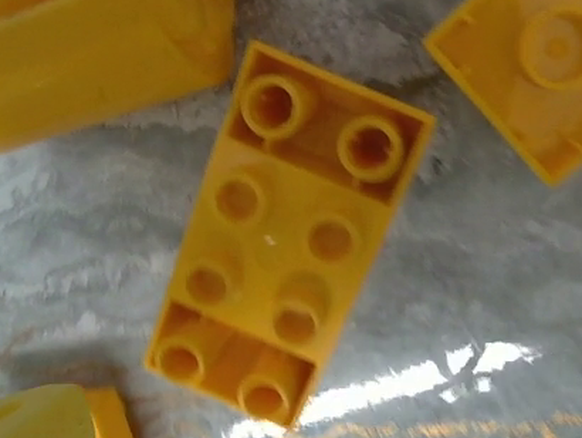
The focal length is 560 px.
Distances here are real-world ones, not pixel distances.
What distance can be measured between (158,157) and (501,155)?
68mm

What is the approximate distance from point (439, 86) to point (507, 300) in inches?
1.75

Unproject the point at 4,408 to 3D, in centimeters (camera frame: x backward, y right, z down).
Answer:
(-8.7, -4.2, 2.8)

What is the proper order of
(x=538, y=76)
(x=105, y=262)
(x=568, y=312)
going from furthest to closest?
(x=105, y=262) > (x=568, y=312) > (x=538, y=76)

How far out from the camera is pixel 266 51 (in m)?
0.085

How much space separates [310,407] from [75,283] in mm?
59

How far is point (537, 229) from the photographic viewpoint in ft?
0.333

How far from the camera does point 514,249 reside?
0.104 meters

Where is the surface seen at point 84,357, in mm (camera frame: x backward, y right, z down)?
(-134, -47, 32)

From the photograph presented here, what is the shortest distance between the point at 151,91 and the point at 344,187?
0.110ft

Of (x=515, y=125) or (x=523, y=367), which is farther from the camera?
(x=523, y=367)

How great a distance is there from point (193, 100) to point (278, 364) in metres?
0.053

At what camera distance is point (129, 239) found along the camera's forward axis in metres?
0.122

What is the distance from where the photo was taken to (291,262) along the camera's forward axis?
94mm

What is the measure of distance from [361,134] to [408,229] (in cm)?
3.0

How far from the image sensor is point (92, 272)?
127 millimetres

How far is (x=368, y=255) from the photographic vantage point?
0.294 feet

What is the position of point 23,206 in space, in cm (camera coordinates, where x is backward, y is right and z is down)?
(-12.6, -5.8, -0.3)

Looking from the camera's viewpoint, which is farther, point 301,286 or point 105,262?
point 105,262

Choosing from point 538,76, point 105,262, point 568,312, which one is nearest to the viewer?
point 538,76

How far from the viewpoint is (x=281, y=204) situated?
9.1cm

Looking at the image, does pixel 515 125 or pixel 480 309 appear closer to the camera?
pixel 515 125

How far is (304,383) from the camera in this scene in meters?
0.101
